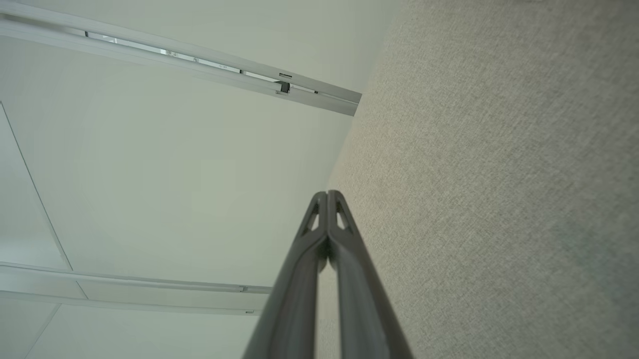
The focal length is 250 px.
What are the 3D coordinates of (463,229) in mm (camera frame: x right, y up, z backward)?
(100, -35, -169)

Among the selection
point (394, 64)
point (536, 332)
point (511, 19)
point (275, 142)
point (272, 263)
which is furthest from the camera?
point (272, 263)

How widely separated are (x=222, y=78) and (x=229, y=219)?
1.560ft

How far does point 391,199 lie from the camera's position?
9.87 inches

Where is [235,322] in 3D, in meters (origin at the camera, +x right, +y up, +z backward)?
(-0.353, -0.606, -1.028)

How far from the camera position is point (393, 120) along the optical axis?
27.6 cm

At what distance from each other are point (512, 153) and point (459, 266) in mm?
81

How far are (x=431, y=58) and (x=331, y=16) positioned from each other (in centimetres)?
42.9

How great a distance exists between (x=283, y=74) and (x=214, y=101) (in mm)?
197

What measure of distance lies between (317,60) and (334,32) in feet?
0.244

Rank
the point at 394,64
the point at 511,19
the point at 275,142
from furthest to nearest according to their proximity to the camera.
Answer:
the point at 275,142 → the point at 394,64 → the point at 511,19

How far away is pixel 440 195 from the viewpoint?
0.191 m

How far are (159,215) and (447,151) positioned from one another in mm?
902

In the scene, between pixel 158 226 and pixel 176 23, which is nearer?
pixel 176 23

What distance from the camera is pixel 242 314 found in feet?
3.496

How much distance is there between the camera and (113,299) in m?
0.981

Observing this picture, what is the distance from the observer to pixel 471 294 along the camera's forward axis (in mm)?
157

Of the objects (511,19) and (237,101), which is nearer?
(511,19)

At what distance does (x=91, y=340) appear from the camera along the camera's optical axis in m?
0.871

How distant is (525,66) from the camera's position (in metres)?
0.144

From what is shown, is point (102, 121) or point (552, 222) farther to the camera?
point (102, 121)

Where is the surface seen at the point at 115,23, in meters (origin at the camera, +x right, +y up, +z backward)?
(-0.462, 0.353, -0.532)

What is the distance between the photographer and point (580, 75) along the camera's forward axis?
116 millimetres
